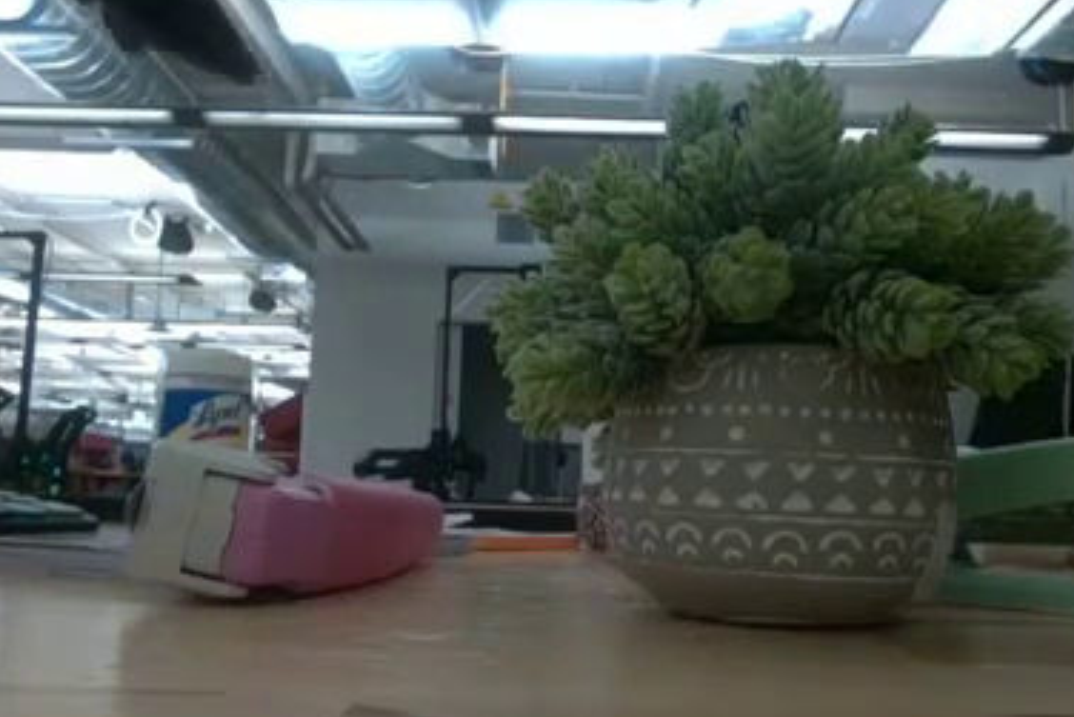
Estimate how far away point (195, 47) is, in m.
0.465
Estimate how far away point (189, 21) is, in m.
0.461
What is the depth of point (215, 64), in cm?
47.5
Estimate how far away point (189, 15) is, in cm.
46.1
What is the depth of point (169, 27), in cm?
45.7
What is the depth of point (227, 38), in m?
0.470
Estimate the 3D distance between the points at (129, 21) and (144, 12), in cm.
3.0
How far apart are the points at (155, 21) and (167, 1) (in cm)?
1.3
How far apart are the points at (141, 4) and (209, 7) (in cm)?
3.2
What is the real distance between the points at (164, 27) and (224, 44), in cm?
2.8
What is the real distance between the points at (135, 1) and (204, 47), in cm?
3.5
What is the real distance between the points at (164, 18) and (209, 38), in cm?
2.2
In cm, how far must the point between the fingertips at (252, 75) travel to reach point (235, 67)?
1.0
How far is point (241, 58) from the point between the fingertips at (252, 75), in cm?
1.1
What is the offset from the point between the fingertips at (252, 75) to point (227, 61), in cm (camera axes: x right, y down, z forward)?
-1.0, -0.3, -1.1
